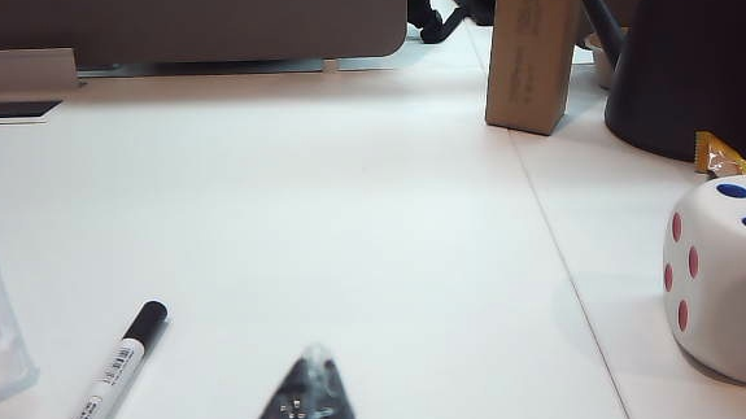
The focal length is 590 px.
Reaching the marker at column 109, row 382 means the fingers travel 13.0 cm left, 18.7 cm down and 13.5 cm forward.
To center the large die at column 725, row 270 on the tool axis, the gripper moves 17.6 cm right and 11.8 cm down.
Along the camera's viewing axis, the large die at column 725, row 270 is 28.4 cm out.
